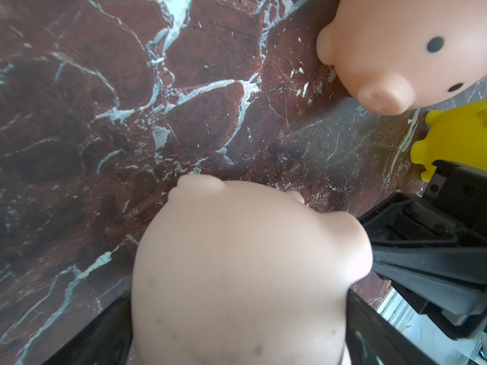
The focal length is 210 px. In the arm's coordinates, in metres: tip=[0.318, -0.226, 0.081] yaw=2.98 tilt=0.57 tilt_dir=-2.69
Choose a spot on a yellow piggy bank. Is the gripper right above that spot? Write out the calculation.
Yellow piggy bank: pixel (465, 141)
Spot straight below the gripper: (196, 241)
Error right in the image ≈ 0.290 m
Error up in the image ≈ 0.071 m
Image right, in the arm's axes = (cos(yaw), sin(yaw)) = (cos(2.98), sin(2.98)) = (-0.987, 0.161)
Image up, in the arm's axes = (-sin(yaw), cos(yaw)) = (-0.161, -0.987)
Move = error right · image right + error up · image up = 0.290 · (-0.987, 0.161) + 0.071 · (-0.161, -0.987) = (-0.298, -0.023) m
Target = tip + move = (0.318, -0.226) + (-0.298, -0.023) = (0.020, -0.249) m
Length of the move = √((-0.298)² + (-0.023)²) = 0.299 m
Lined up (within 0.02 m)? 0.299 ≥ 0.02, so no
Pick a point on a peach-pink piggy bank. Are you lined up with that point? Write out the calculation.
Peach-pink piggy bank: pixel (408, 52)
Spot straight below the gripper: (196, 241)
Error right in the image ≈ 0.107 m
Error up in the image ≈ 0.116 m
Image right, in the arm's axes = (cos(yaw), sin(yaw)) = (cos(2.98), sin(2.98)) = (-0.987, 0.161)
Image up, in the arm's axes = (-sin(yaw), cos(yaw)) = (-0.161, -0.987)
Move = error right · image right + error up · image up = 0.107 · (-0.987, 0.161) + 0.116 · (-0.161, -0.987) = (-0.124, -0.097) m
Target = tip + move = (0.318, -0.226) + (-0.124, -0.097) = (0.194, -0.323) m
Length of the move = √((-0.124)² + (-0.097)²) = 0.157 m
Lined up (within 0.02 m)? 0.157 ≥ 0.02, so no
